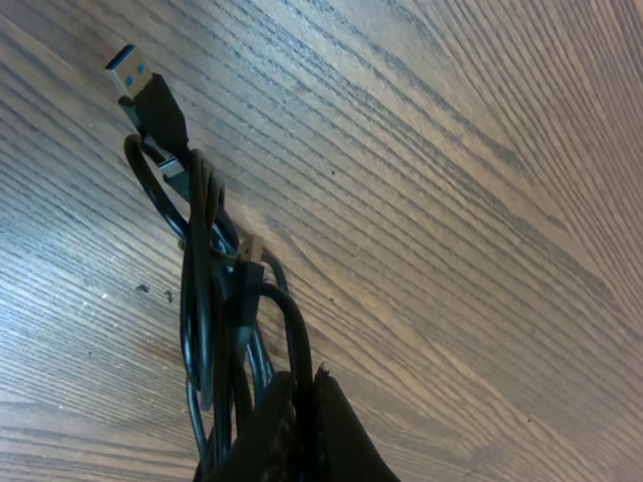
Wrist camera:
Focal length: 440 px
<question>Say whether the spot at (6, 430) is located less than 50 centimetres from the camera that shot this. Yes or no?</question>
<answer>Yes</answer>
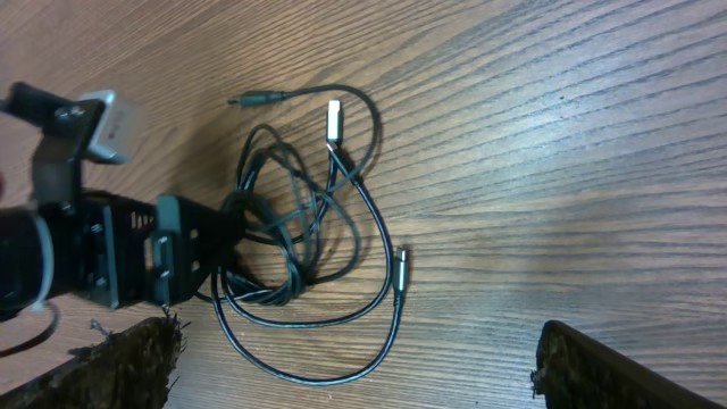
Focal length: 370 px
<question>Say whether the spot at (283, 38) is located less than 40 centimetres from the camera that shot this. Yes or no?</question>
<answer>Yes</answer>
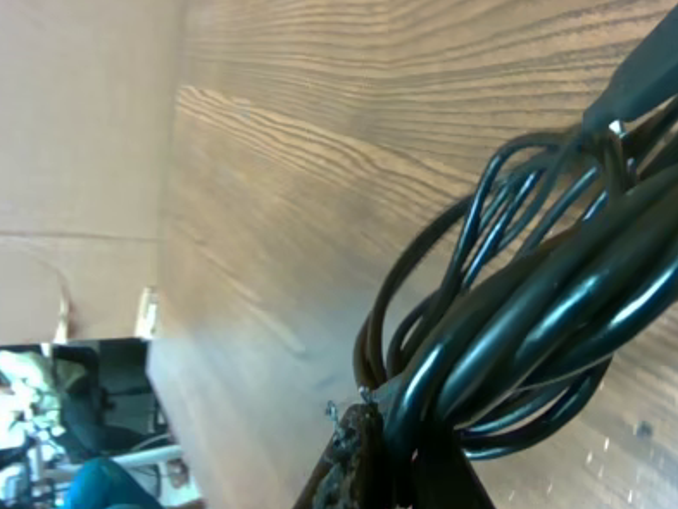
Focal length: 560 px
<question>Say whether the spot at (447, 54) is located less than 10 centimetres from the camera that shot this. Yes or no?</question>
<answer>No</answer>
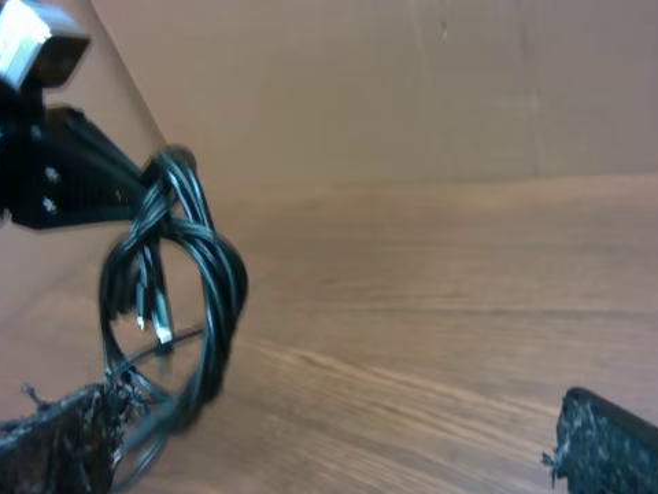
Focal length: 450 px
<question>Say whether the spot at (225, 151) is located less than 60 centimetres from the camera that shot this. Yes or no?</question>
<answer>No</answer>
